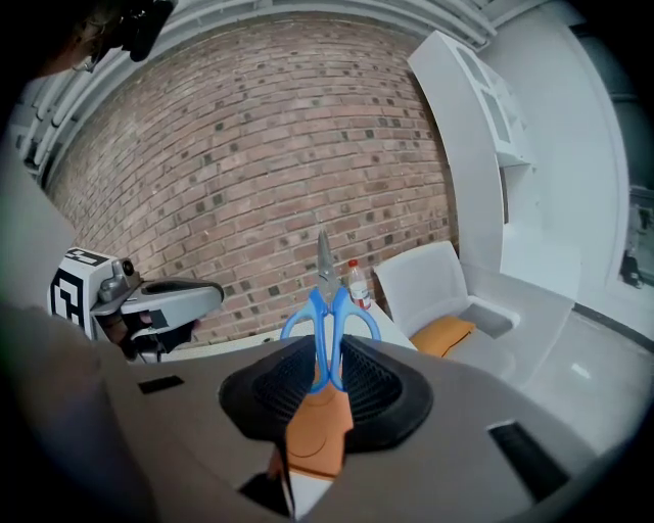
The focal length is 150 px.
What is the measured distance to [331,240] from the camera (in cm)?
61.9

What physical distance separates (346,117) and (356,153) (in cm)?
16.9

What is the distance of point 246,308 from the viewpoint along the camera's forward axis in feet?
2.008

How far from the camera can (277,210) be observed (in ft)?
1.798

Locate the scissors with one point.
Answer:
(327,306)

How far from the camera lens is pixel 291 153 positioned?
50.6 centimetres

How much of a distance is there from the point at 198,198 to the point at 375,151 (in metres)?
0.742

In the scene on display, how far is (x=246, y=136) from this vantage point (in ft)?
1.485

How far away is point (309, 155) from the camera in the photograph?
20.53 inches

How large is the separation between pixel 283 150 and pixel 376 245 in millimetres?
543

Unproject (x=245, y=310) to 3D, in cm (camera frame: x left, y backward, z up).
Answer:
(36.3, -61.2, -21.6)

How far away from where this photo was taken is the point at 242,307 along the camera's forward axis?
60.7 cm

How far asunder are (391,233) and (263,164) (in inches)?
23.76

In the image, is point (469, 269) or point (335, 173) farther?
point (469, 269)

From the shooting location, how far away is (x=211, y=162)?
17.61 inches

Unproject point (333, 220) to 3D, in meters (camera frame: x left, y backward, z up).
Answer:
(-0.019, -0.601, 0.161)

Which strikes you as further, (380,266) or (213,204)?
(380,266)

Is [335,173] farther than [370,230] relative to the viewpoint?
No
